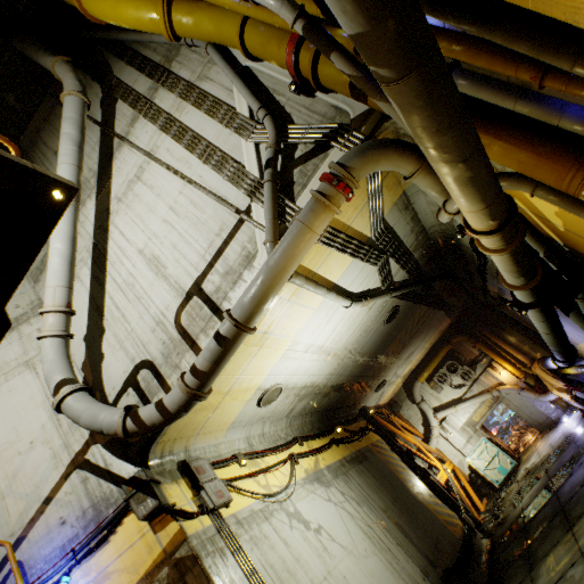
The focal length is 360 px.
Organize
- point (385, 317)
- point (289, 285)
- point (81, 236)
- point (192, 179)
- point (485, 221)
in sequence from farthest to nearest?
point (385, 317) → point (81, 236) → point (192, 179) → point (289, 285) → point (485, 221)

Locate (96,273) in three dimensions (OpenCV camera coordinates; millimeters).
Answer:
(-4878, -465, 9591)

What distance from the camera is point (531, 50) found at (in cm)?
259

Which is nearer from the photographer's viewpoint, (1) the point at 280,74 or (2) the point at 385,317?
(1) the point at 280,74

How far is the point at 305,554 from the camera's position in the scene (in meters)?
7.94

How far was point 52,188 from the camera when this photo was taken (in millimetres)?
4694

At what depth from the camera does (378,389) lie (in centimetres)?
1841

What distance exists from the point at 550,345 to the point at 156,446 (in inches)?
371

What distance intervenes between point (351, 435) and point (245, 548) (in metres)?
8.26

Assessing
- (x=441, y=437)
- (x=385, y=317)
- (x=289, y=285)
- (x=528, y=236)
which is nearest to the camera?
(x=528, y=236)

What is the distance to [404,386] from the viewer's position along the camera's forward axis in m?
22.4

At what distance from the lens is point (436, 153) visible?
3325 mm

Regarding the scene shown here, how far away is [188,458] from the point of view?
8.14 meters

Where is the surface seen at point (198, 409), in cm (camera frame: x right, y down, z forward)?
(-195, 250, 798)

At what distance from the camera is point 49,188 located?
4.67 metres

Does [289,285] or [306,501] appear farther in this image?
[306,501]

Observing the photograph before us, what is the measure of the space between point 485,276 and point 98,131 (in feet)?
44.0

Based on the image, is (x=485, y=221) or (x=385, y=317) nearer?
(x=485, y=221)

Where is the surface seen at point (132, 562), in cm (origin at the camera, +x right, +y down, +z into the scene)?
(-272, 468, 658)

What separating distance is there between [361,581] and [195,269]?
26.0 ft

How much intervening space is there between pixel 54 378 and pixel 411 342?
14.5 m

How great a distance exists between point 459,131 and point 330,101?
4.38 m

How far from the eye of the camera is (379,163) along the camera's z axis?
5815 millimetres
